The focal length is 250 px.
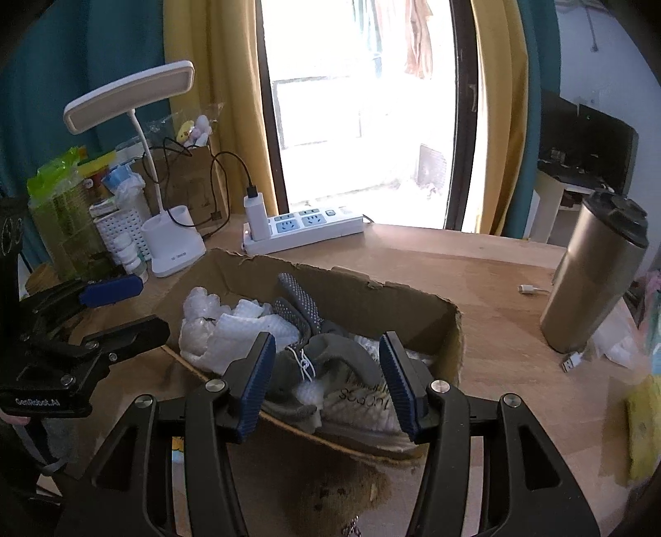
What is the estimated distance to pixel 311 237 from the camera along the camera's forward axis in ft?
1.257

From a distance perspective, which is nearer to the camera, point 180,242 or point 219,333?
point 219,333

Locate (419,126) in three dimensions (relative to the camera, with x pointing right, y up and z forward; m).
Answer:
(0.570, 0.885, 1.315)

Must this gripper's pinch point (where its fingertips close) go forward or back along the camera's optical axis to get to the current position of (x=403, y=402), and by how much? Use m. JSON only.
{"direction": "back", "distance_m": 0.052}

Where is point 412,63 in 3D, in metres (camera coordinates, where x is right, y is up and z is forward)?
(0.491, 1.186, 1.042)

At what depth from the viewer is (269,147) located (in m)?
0.644

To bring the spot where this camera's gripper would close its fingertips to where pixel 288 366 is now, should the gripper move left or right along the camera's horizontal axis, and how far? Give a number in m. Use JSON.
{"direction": "left", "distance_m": 0.029}

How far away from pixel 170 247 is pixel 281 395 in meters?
0.340

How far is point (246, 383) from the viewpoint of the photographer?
79 millimetres

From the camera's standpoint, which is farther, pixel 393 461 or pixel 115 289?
pixel 115 289

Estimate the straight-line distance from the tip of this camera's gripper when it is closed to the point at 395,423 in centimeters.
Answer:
7.9

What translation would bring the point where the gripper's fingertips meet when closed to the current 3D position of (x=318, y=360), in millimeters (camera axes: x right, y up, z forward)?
(-7, -29, 46)

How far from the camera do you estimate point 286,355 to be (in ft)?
0.587

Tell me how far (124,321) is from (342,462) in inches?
13.36

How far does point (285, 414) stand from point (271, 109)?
70.8 centimetres

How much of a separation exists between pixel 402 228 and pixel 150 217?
18.55 inches

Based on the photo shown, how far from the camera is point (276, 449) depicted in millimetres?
164

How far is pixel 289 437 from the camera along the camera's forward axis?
6.78 inches

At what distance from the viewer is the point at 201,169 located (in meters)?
0.396

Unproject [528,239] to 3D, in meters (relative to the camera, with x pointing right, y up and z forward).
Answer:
(0.924, 0.138, 0.892)

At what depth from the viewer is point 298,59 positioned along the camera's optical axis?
42.46 inches

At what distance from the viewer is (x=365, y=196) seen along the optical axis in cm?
178.8

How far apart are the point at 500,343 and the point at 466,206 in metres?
1.101

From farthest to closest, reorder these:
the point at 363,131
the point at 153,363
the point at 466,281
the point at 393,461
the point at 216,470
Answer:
1. the point at 363,131
2. the point at 466,281
3. the point at 153,363
4. the point at 393,461
5. the point at 216,470

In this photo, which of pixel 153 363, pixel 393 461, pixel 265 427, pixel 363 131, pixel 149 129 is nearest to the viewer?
pixel 393 461

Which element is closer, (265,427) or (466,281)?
(265,427)

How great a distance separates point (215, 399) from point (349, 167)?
171.1cm
